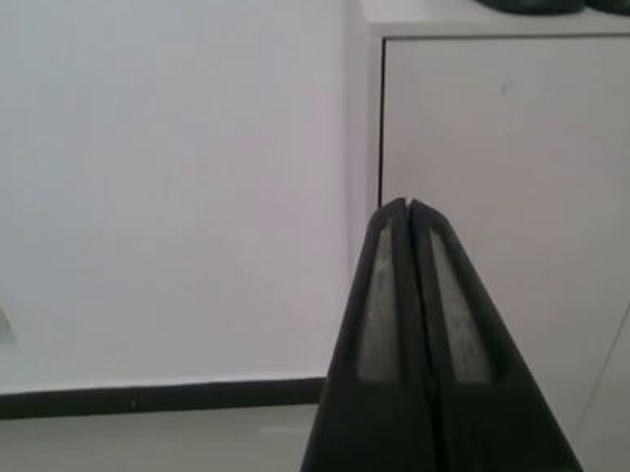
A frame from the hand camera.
Is point 598,190 at a shallower depth than point 220,425?
yes

What's the range from the camera to point 241,27?
~26.6 inches

Tell me how far into the scene point 625,49 sits, measured from the camera.
~15.1 inches

From this vantage point, how far off is point 251,403?
~41.8 inches

What's the distance to point 138,177 from the camera position?
~30.8 inches

Work out how far point 140,195 is from the camera's viewpoint.
~31.4 inches

